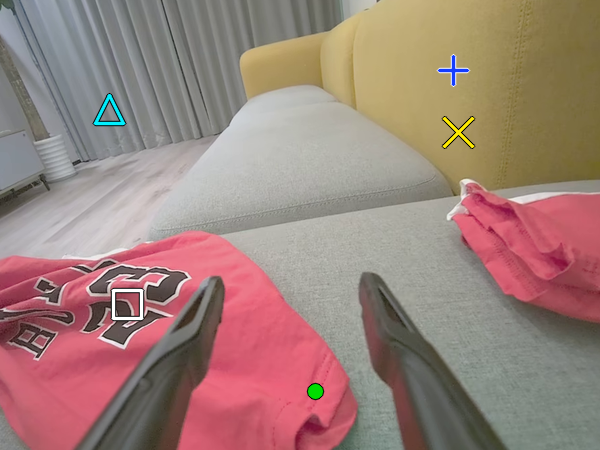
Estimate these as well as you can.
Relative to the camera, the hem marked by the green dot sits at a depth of 16.4 cm.
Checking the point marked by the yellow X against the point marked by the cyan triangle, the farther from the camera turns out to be the point marked by the cyan triangle.
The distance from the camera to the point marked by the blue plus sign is 58.6 cm.
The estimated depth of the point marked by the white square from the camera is 24.2 cm.
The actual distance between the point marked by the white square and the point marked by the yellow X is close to 57.0 cm.
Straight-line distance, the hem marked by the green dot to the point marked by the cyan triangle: 399.0 cm.
